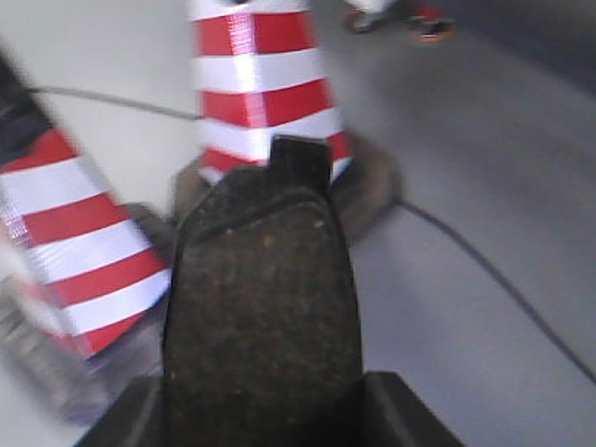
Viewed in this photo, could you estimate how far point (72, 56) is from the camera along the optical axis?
1638 millimetres

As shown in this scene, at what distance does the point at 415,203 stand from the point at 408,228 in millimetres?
54

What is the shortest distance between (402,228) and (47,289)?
620mm

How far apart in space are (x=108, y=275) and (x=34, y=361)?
9.10 inches

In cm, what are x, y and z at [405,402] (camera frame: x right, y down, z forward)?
(1.6, 2.7, 10.8)

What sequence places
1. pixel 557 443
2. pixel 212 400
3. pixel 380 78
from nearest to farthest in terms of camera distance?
pixel 212 400
pixel 557 443
pixel 380 78

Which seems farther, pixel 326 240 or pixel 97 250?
pixel 97 250

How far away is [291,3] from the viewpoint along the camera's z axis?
98.3 cm

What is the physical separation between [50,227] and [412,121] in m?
0.773

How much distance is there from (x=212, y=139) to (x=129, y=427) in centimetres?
110.6

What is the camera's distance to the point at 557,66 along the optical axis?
1.733ft

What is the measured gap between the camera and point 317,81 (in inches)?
43.18

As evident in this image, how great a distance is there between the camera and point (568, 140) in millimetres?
1349

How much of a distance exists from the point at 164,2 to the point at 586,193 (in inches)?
40.80

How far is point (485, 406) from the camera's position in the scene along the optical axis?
1.090 m

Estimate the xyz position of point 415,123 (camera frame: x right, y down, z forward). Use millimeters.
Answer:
(226, -193, 1425)

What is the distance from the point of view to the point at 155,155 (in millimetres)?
1438

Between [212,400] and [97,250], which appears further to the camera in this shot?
[97,250]

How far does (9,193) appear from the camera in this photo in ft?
2.783

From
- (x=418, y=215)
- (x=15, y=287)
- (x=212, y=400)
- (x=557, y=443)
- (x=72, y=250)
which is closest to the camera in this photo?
(x=212, y=400)

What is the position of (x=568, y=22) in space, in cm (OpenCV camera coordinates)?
(18.3, -13.6, 50.9)

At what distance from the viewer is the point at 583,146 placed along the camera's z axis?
1.336m
